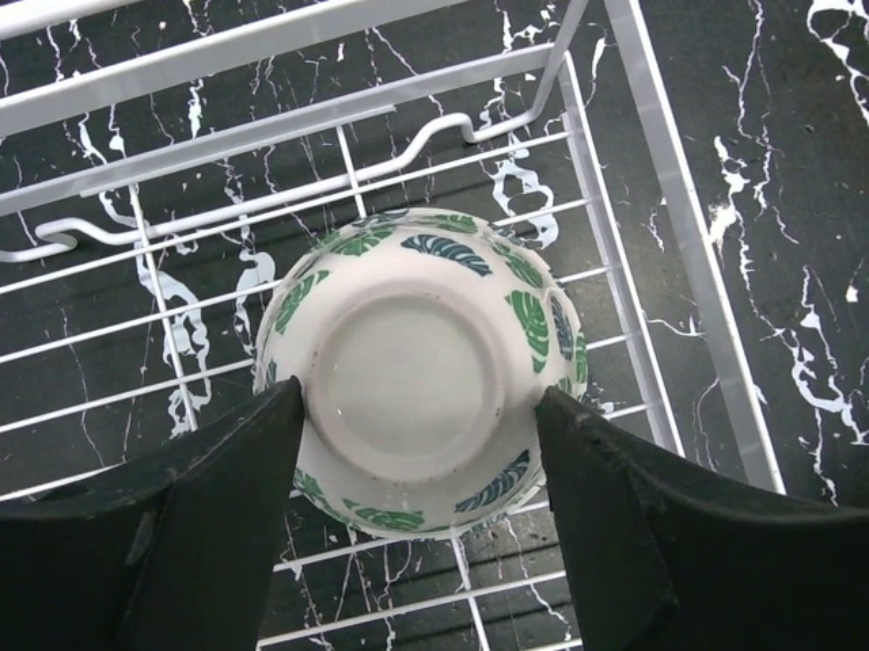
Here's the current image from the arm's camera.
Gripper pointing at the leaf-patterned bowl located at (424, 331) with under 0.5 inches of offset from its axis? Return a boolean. False
